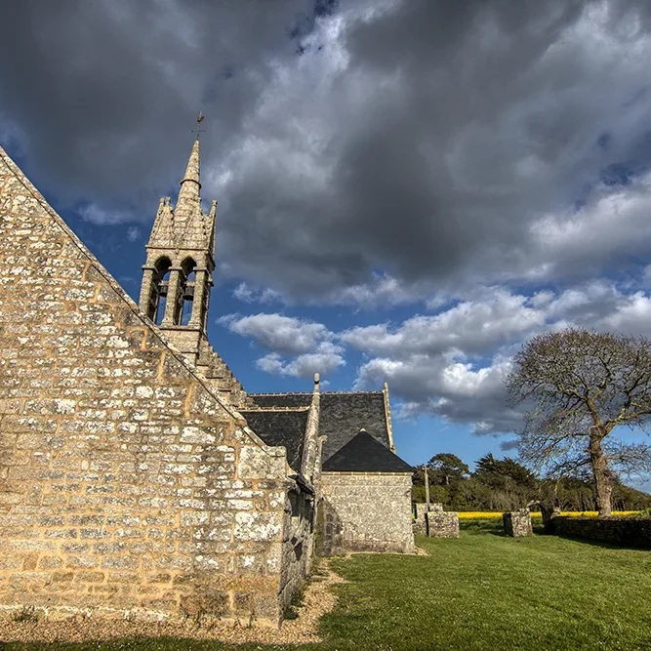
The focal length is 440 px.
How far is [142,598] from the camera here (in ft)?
19.0

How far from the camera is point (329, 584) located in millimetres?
10000

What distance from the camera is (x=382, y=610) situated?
24.5 ft

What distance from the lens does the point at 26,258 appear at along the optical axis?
700cm

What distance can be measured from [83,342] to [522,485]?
56.3m

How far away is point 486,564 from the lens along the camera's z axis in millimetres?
13367

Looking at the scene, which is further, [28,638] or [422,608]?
[422,608]

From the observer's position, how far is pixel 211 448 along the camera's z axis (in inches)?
244

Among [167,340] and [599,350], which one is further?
[599,350]

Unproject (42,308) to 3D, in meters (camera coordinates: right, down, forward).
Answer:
(-4.34, -0.25, 6.80)

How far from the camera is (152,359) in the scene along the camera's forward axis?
6.57 metres

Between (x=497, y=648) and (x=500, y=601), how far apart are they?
3.00m

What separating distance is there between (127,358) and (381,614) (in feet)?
18.7

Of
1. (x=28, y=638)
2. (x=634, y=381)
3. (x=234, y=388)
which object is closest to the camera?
(x=28, y=638)

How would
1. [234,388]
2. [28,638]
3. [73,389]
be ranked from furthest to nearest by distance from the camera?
1. [234,388]
2. [73,389]
3. [28,638]

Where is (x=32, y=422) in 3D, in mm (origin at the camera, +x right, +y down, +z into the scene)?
(-4194, 1384, 6355)

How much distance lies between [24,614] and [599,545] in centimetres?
2120

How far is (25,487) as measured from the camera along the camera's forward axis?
613cm

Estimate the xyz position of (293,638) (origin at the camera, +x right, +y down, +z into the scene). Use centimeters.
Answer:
(-41, 400, 567)

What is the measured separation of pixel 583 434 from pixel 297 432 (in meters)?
17.8

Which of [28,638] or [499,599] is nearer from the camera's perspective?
[28,638]

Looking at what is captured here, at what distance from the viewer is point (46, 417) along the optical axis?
6.37 metres

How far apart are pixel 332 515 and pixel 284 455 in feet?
35.7
